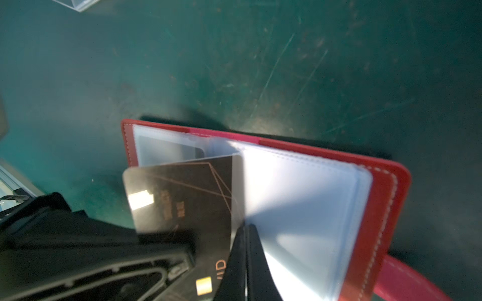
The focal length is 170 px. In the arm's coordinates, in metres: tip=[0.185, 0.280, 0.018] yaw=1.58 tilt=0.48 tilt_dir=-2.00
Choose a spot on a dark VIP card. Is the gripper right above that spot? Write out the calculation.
Dark VIP card: at (179, 195)
Going straight down, the gripper lands at: (249, 226)
Error right in the image: about -0.028 m
Error up in the image: about 0.029 m
Image right, in the arm's axes = (cos(yaw), sin(yaw)) = (cos(1.58), sin(1.58)) = (-0.009, 1.000)
Image up, in the arm's axes = (-sin(yaw), cos(yaw)) = (-1.000, -0.009)
Move = error right * image right + error up * image up = -0.028 * (-0.009, 1.000) + 0.029 * (-1.000, -0.009) = (-0.029, -0.028) m
Target = tip + move = (0.185, 0.280) + (-0.029, -0.028) = (0.156, 0.252) m
Length of the move = sqrt((-0.029)^2 + (-0.028)^2) = 0.040 m
Lined up (within 0.02 m)? 0.040 >= 0.02, so no
